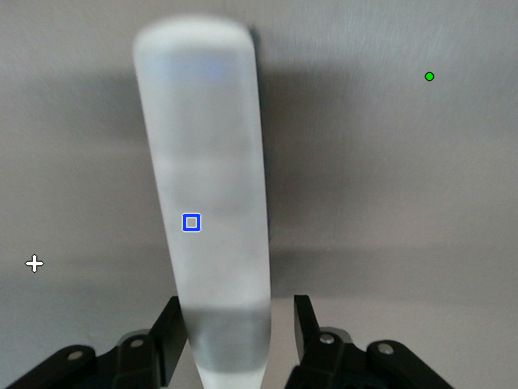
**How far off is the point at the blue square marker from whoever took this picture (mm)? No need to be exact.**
Around 120mm

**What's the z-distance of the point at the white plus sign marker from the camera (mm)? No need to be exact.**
Around 187mm

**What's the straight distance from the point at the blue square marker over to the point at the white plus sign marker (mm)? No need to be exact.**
Around 131mm

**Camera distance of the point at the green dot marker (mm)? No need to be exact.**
Around 129mm

